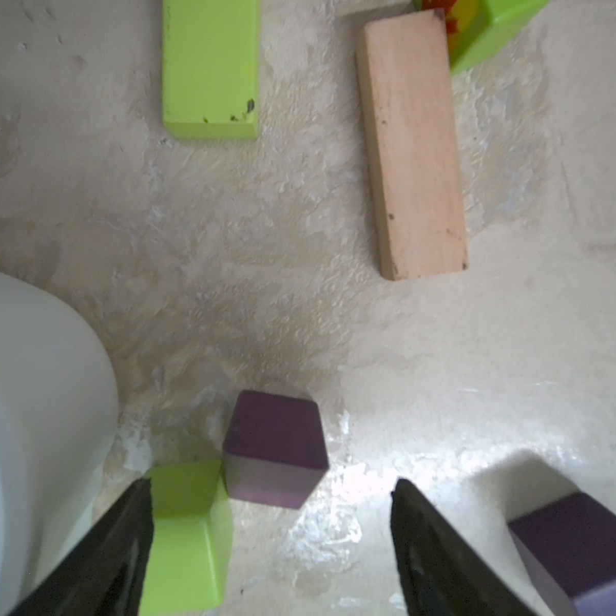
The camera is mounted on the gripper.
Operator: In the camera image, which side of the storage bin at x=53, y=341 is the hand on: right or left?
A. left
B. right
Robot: B
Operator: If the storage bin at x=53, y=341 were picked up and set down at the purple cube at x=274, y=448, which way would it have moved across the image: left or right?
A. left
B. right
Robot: B
